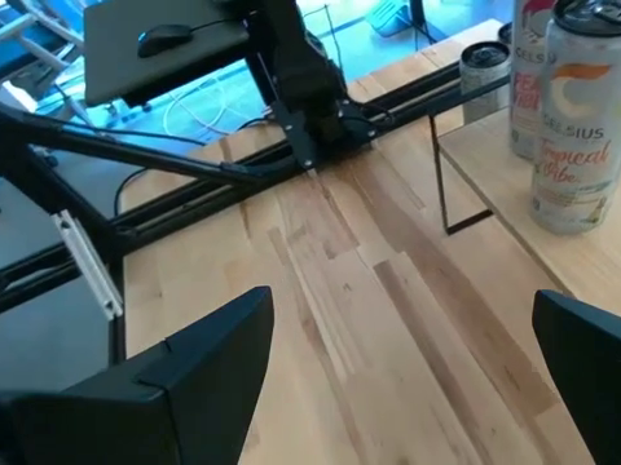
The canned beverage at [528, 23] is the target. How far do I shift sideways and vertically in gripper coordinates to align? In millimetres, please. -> Shift 93 millimetres right and 89 millimetres up.
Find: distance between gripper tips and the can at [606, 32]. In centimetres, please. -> About 18.3 centimetres straight-line.
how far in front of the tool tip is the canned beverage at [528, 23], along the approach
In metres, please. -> 0.218 metres forward.
